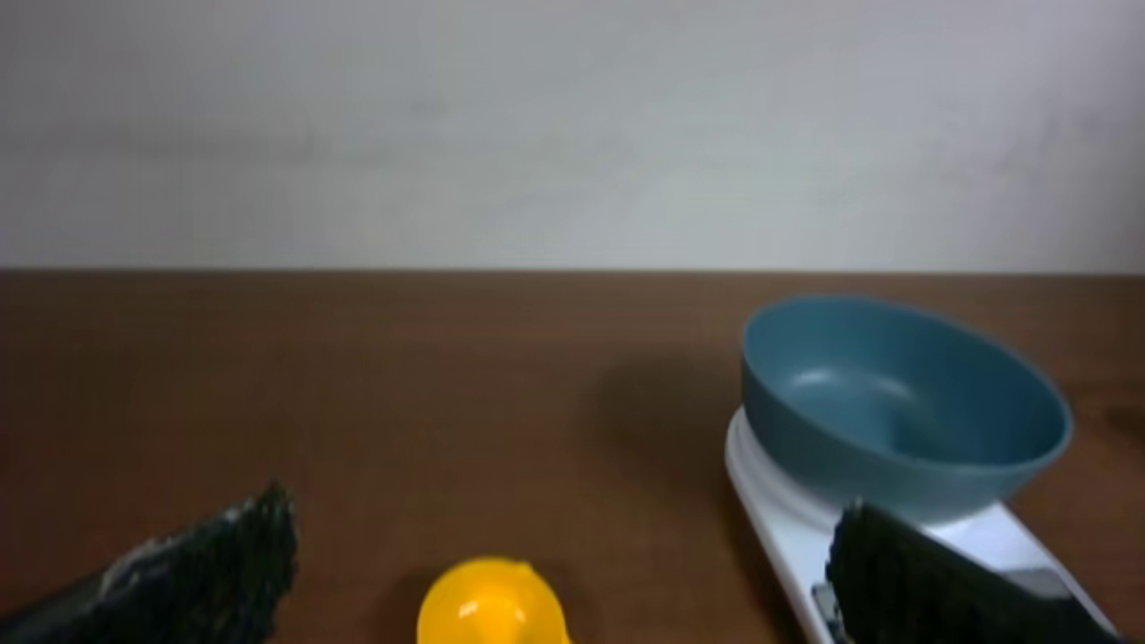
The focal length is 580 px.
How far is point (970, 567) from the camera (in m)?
0.070
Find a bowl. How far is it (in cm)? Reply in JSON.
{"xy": [907, 419], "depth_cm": 38.7}
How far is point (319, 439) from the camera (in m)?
0.397
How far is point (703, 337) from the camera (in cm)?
55.1
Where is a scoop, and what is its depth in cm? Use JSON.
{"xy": [491, 605], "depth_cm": 27.5}
